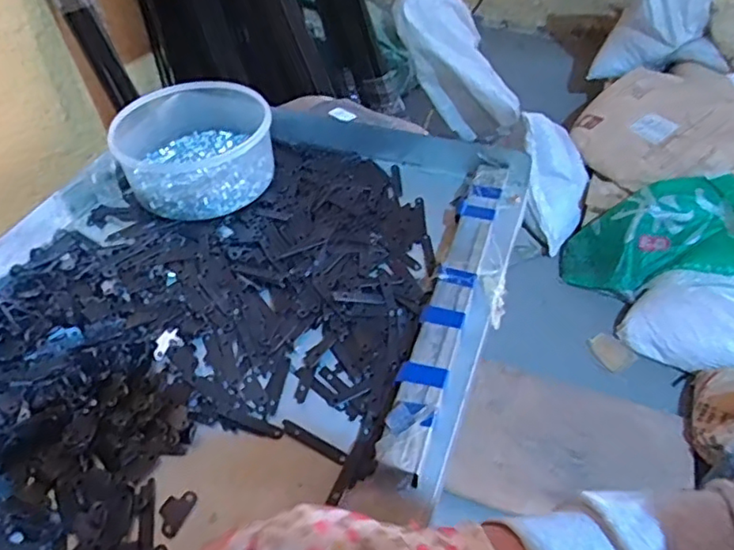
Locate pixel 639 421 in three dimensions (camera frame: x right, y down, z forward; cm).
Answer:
(59.0, 31.8, 134.1)

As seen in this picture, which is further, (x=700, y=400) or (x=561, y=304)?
(x=561, y=304)

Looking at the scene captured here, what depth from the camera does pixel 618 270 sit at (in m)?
1.65

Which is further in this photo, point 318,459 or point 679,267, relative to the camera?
point 679,267

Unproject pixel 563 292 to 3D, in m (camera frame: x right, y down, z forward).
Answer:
(0.537, 0.049, 1.692)

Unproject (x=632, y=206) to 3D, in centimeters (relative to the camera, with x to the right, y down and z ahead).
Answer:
(70.9, -18.3, 165.6)

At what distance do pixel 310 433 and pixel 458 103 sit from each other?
1.73m

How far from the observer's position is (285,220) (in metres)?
0.57

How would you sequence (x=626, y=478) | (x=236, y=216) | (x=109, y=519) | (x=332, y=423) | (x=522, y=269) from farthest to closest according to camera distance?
1. (x=522, y=269)
2. (x=626, y=478)
3. (x=236, y=216)
4. (x=332, y=423)
5. (x=109, y=519)

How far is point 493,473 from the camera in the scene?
1248 mm

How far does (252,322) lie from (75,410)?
0.14 meters

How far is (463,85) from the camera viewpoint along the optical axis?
6.331 feet

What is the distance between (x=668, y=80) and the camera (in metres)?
2.03

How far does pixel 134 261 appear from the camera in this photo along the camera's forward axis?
0.54 m

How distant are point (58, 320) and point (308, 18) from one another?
5.349 feet

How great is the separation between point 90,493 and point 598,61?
2.56 meters

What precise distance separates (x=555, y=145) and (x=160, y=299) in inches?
60.13

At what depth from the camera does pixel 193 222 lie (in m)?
0.59

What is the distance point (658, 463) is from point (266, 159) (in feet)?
3.46

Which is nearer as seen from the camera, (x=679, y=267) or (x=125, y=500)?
(x=125, y=500)

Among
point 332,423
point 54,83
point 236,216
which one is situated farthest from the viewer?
point 54,83

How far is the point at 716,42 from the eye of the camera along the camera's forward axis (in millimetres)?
1990

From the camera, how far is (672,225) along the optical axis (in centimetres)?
163.4
